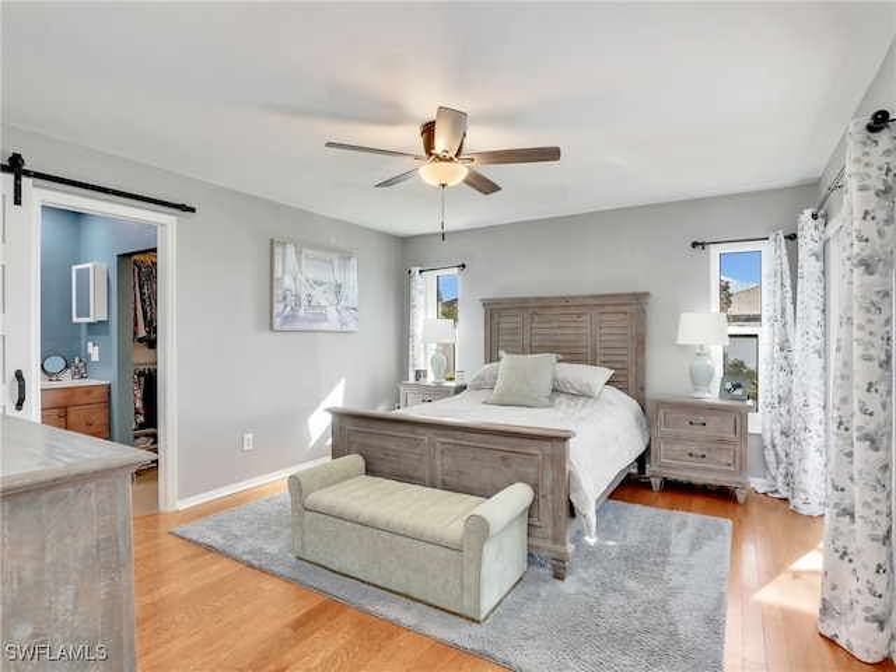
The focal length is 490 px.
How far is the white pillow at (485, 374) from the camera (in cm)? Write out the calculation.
Edges: (467, 384), (495, 384)
True size: about 26.4 cm
Size in pixels = 495 - 467 = 28 px
Distance = focal length * true size / size in pixels = 490 * 26.4 / 28 = 462.0 cm
